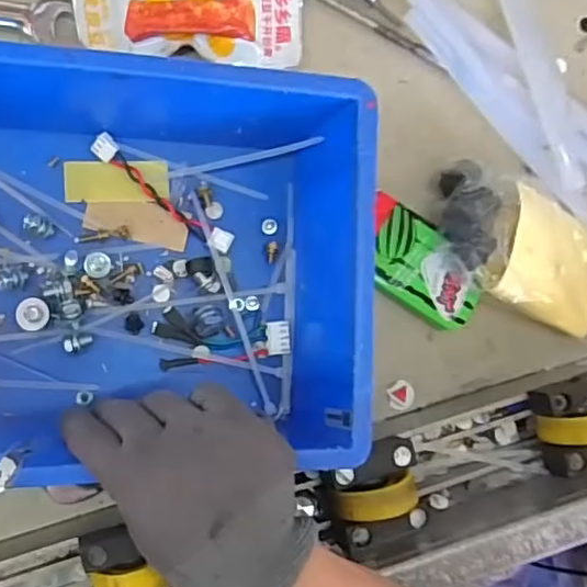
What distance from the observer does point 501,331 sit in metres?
0.47

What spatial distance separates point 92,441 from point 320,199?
20.0 centimetres

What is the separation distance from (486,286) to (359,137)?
151 mm

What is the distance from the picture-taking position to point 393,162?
451mm

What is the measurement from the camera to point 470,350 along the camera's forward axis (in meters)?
0.46

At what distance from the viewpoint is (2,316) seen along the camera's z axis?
0.33 meters

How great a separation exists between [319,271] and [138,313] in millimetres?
111

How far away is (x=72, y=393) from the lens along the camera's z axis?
34.7 cm

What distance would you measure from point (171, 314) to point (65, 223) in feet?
0.28

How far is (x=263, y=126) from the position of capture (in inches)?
14.88

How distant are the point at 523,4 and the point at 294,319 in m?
0.27

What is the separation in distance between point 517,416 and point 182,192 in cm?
25.4

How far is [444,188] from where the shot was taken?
44.4cm

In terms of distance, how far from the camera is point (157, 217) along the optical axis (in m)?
0.38

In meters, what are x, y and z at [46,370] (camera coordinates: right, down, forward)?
(-0.147, 0.046, 0.339)

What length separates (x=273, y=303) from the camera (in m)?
0.40

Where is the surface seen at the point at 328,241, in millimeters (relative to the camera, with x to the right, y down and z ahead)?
(15, -29, 373)

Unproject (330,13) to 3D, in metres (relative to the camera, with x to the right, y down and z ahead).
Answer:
(0.017, -0.182, 0.429)
